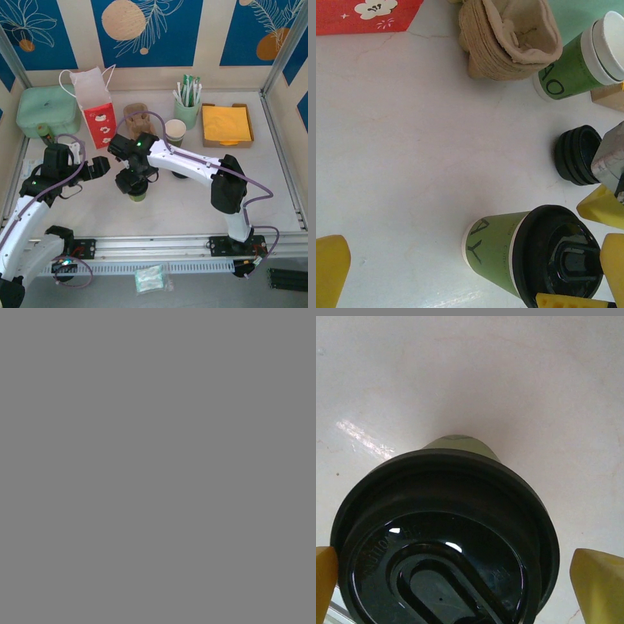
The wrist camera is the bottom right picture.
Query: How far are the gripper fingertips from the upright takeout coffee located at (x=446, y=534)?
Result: 2.0 cm
